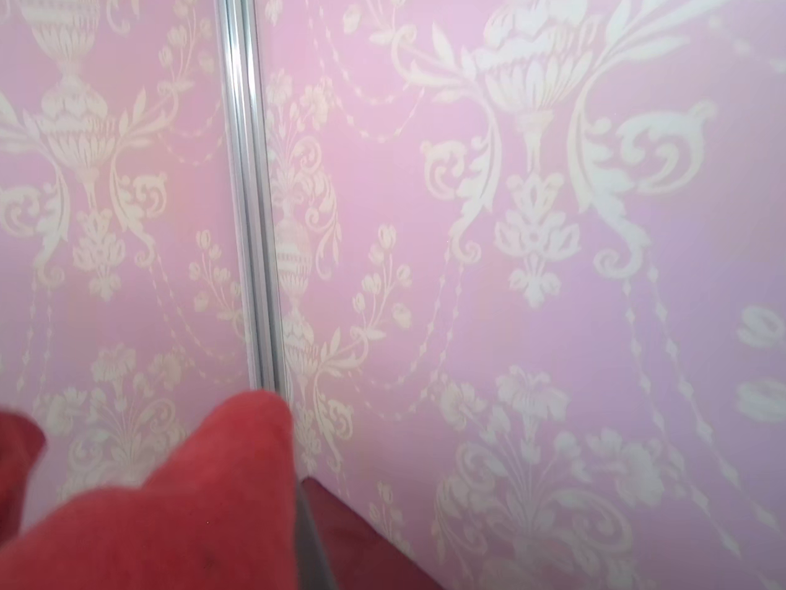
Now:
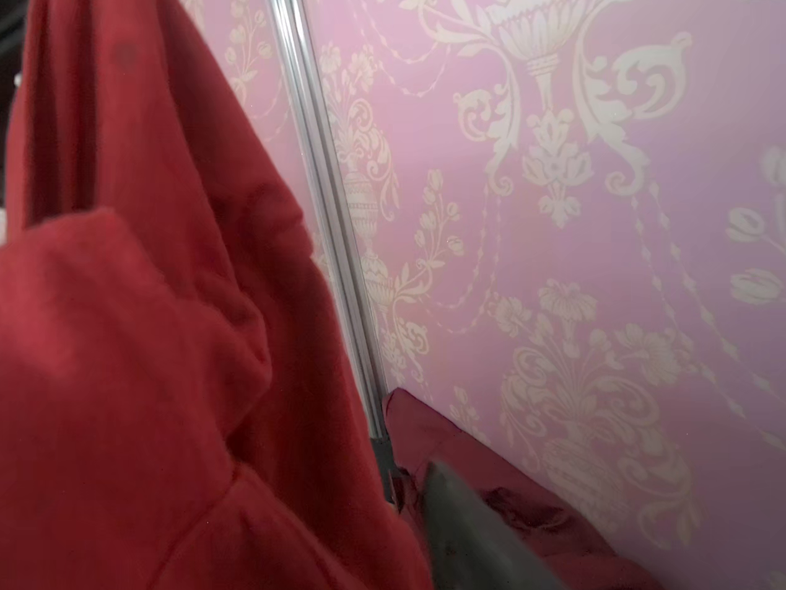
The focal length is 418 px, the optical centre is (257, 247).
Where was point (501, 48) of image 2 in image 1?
[485, 97]
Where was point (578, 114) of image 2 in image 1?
[570, 180]
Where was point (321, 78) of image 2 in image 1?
[264, 108]
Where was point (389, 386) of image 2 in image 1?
[299, 473]
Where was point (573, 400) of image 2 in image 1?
[525, 513]
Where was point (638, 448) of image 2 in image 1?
[601, 580]
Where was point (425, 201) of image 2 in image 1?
[370, 261]
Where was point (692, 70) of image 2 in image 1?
[712, 144]
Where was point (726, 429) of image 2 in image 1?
[715, 568]
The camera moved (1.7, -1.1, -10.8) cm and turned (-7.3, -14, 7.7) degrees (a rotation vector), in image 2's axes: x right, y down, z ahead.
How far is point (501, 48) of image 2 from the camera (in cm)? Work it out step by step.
Match in image 1: (485, 97)
Lens distortion: small, but non-square pixels can throw off triangulation
Estimated depth ≈ 36.5 cm
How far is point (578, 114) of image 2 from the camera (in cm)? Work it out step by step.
Match in image 1: (570, 180)
Lens distortion: small, but non-square pixels can throw off triangulation
Estimated depth ≈ 32.8 cm
